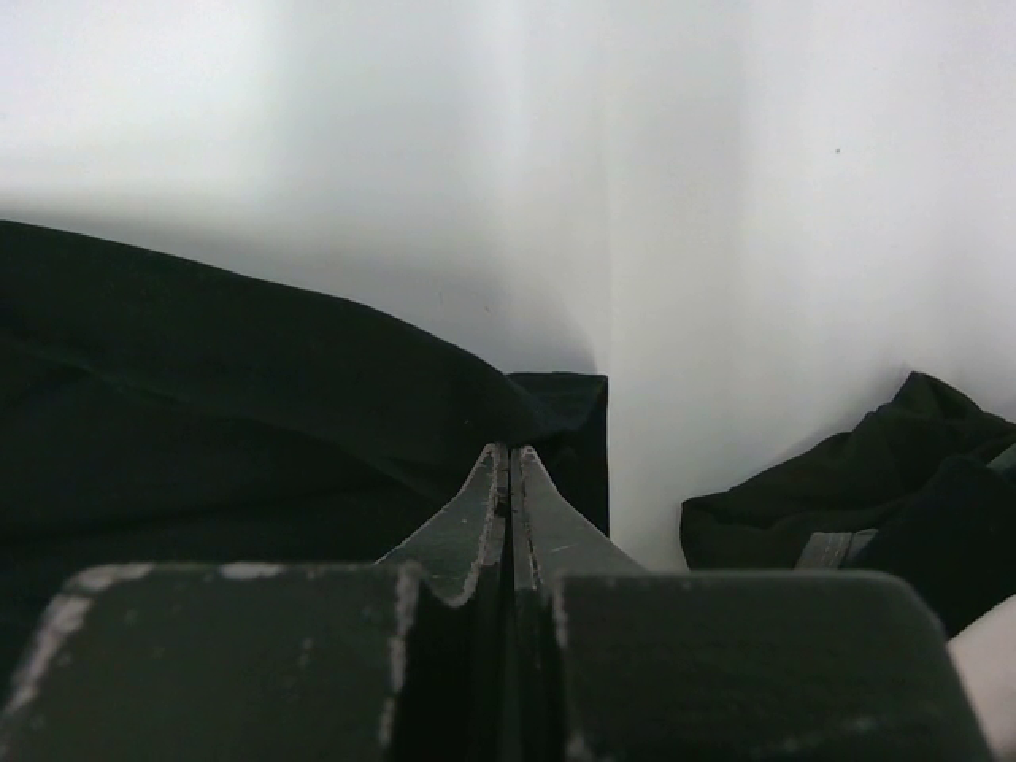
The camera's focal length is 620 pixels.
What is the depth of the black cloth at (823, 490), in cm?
23.7
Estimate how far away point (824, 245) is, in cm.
25.4
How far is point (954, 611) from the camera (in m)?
0.164
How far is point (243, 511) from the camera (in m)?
0.240
